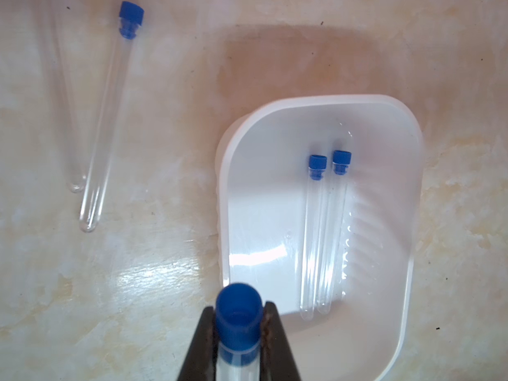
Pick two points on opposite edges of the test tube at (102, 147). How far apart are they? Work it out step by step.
Real size ~ 16.5 cm
Opposite edges: (85, 232), (133, 3)
Size in pixels = sqrt((133 - 85)**2 + (232 - 3)**2) = 234 px
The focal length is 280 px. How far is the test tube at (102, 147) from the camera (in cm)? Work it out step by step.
Distance from the camera = focal length * real size / size in pixels = 280 * 16.5 / 234 = 19.7 cm
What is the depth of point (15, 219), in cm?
20.6
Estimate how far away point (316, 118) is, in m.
0.250
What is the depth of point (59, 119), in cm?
20.1
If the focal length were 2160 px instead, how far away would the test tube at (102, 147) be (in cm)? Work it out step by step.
Distance from the camera = focal length * real size / size in pixels = 2160 * 16.5 / 234 = 152.3 cm
